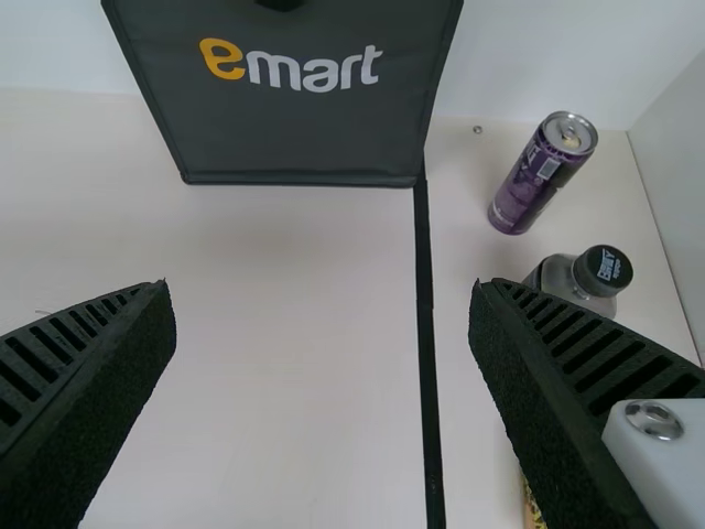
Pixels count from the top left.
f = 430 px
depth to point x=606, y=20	19 inches
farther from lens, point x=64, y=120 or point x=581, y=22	point x=64, y=120
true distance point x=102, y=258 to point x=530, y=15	22 inches
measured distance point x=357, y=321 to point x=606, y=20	17 inches
